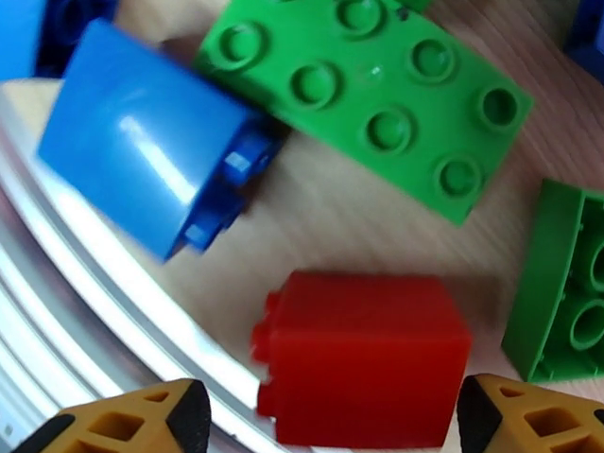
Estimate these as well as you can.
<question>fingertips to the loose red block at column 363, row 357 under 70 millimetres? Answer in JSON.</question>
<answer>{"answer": true}</answer>
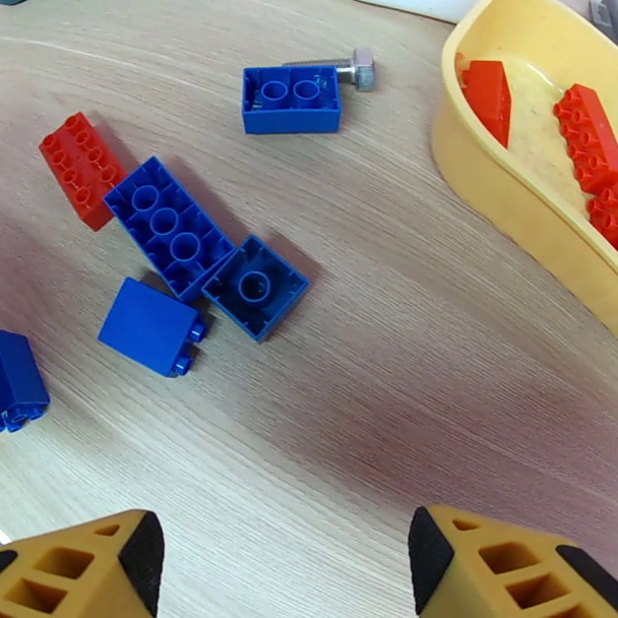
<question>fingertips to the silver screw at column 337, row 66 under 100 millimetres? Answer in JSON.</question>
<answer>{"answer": false}</answer>
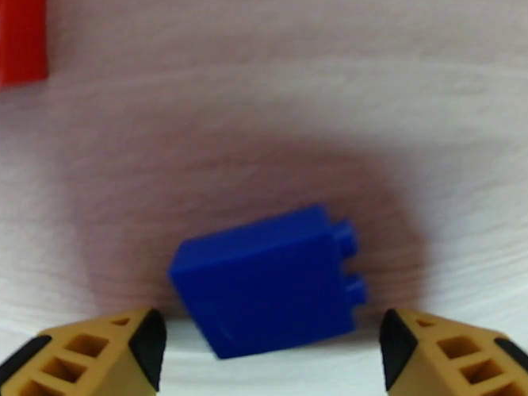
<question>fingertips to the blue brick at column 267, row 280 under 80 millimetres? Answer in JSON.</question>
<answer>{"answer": true}</answer>
